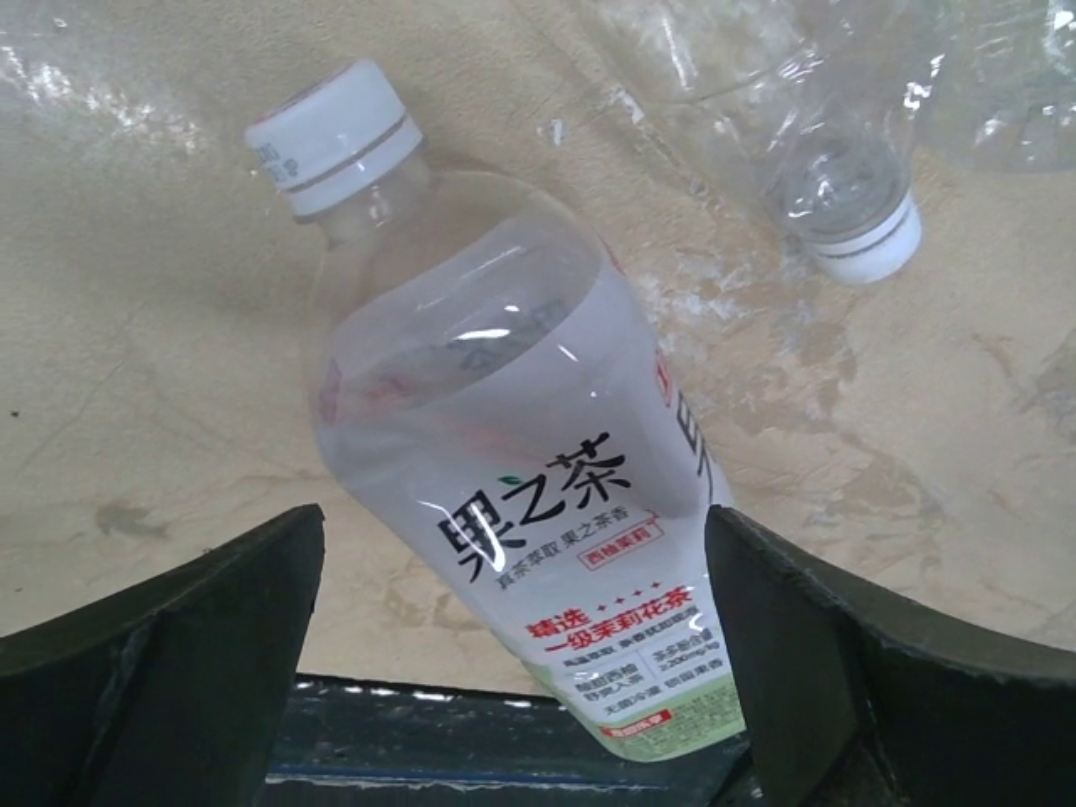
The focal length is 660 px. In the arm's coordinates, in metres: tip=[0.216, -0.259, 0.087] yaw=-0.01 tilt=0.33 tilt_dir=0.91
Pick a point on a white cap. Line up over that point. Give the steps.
White cap: at (865, 259)
Where the gripper would land: (512, 516)
Offset right in the image ≈ 0.108 m
Offset up in the image ≈ 0.038 m
Image right, in the arm's axes = (cos(yaw), sin(yaw)) = (cos(-0.01), sin(-0.01)) = (1.000, -0.010)
Image up, in the arm's axes = (-sin(yaw), cos(yaw)) = (0.010, 1.000)
Move = offset right × image right + offset up × image up = 0.108 × (1.000, -0.010) + 0.038 × (0.010, 1.000) = (0.108, 0.037) m
Target = tip + move = (0.216, -0.259) + (0.108, 0.037) = (0.324, -0.222) m
Distance to move = √(0.108² + 0.037²) = 0.114 m
Lined up before moving (within 0.02 m)? 0.114 ≥ 0.02, so no
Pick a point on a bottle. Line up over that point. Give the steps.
Bottle: at (498, 407)
Where the gripper would land: (512, 516)
Offset right in the image ≈ -0.002 m
Offset up in the image ≈ 0.029 m
Image right, in the arm's axes = (cos(yaw), sin(yaw)) = (cos(-0.01), sin(-0.01)) = (1.000, -0.010)
Image up, in the arm's axes = (-sin(yaw), cos(yaw)) = (0.010, 1.000)
Move = offset right × image right + offset up × image up = -0.002 × (1.000, -0.010) + 0.029 × (0.010, 1.000) = (-0.002, 0.029) m
Target = tip + move = (0.216, -0.259) + (-0.002, 0.029) = (0.214, -0.230) m
Distance to move = √((-0.002)² + 0.029²) = 0.029 m
Lined up before moving (within 0.02 m)? 0.029 ≥ 0.02, so no
